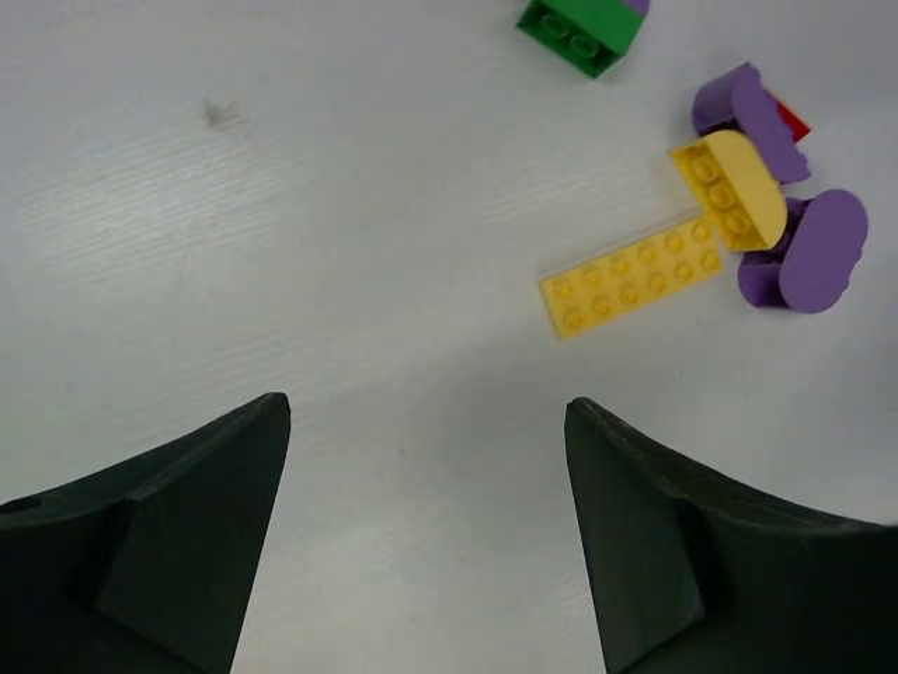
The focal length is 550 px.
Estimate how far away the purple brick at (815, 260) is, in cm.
27.8
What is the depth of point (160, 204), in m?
0.24
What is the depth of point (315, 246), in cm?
25.7
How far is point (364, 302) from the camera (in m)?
0.26
